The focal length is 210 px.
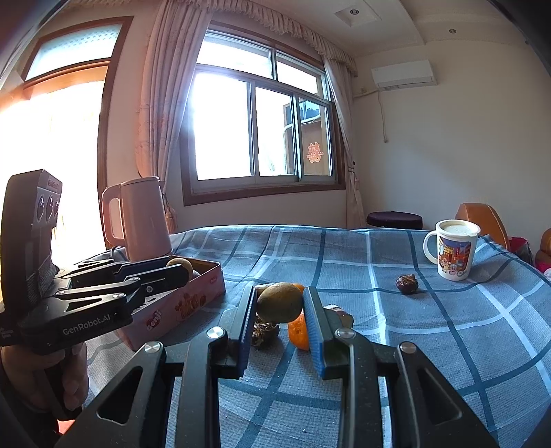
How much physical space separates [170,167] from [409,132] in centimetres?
240.3

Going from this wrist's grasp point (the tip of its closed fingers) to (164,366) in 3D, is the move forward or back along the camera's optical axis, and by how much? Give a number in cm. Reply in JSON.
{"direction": "back", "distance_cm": 6.9}

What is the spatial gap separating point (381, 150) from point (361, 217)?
87.4 cm

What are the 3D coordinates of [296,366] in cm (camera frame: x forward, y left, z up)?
(18.0, -1.8, -12.7)

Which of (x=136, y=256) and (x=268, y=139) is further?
(x=268, y=139)

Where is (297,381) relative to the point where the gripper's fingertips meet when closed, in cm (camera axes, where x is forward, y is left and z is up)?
(3.1, -1.6, -9.5)

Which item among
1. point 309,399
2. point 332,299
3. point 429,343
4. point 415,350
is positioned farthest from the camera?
point 332,299

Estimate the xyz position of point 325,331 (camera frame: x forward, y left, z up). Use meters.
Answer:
(0.080, -0.020, -0.039)

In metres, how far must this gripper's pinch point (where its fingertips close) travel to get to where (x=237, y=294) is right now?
0.213

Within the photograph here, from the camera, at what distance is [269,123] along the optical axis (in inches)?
66.68

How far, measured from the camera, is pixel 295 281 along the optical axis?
37.2 centimetres

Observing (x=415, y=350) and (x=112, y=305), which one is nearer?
(x=415, y=350)

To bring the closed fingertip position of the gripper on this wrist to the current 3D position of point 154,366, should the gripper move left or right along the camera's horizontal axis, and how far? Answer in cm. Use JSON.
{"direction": "left", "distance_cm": 4.4}

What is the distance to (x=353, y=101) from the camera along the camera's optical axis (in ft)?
7.359

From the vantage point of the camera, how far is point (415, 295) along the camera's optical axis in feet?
0.902

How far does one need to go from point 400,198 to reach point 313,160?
3.641ft

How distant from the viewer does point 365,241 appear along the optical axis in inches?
17.31

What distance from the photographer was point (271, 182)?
175.2cm

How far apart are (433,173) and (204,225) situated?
7.590 ft

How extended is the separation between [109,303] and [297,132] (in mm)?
2071

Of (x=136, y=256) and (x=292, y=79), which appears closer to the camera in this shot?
(x=136, y=256)

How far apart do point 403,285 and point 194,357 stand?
32.2 centimetres

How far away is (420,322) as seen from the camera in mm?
210

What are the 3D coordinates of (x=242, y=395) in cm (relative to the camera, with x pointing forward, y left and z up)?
(14.5, 3.1, -13.9)

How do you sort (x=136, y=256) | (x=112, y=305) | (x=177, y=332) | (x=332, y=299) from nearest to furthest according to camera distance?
(x=112, y=305) < (x=177, y=332) < (x=332, y=299) < (x=136, y=256)

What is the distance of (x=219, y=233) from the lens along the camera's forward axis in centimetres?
56.3

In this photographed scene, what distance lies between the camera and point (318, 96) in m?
1.954
